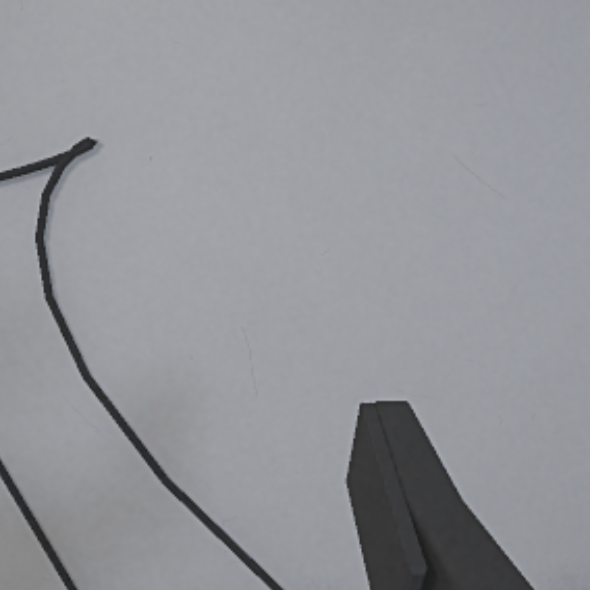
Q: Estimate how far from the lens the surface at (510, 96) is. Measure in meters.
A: roughly 0.180 m
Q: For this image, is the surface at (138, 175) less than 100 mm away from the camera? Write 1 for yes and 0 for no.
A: 0
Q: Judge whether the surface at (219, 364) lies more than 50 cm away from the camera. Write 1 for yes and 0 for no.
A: 0
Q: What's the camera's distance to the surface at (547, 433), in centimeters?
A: roughly 18.9 cm
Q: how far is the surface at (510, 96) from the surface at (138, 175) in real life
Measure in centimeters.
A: roughly 11.5 cm
